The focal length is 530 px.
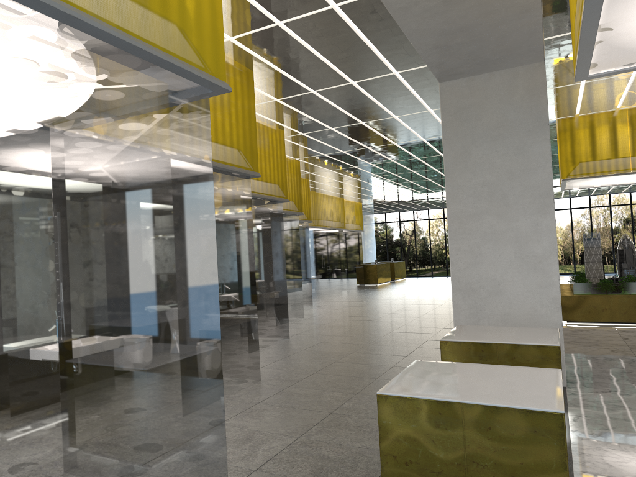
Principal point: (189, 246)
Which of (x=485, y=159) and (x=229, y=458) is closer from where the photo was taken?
(x=229, y=458)

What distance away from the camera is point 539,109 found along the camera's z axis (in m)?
8.82

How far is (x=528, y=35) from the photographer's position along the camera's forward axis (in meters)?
7.69

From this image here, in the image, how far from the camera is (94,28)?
3.46 meters

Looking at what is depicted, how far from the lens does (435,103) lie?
12957 millimetres

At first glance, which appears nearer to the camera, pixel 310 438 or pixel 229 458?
pixel 229 458

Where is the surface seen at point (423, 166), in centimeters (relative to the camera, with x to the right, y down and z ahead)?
(997, -341, 2248)

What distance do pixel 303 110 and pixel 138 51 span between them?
9.96m

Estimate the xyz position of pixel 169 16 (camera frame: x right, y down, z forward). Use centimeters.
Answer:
(-15, -182, 419)

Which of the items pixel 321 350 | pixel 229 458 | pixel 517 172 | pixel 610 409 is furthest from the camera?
pixel 321 350

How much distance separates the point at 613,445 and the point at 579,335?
9.00 metres

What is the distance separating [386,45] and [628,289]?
37.7ft

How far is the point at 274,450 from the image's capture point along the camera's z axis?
6350mm

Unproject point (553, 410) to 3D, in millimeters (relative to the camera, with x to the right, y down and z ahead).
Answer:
(2560, 1156, 3729)

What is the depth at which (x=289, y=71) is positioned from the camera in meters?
10.3

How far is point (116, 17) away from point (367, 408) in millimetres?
6608

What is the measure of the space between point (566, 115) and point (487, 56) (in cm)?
851

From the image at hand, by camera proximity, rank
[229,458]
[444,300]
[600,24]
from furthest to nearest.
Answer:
1. [444,300]
2. [229,458]
3. [600,24]

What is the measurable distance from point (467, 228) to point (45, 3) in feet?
28.4

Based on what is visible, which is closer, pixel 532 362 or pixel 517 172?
pixel 532 362

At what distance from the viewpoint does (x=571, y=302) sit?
601 inches

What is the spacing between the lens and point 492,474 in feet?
12.9

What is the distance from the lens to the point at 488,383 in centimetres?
454
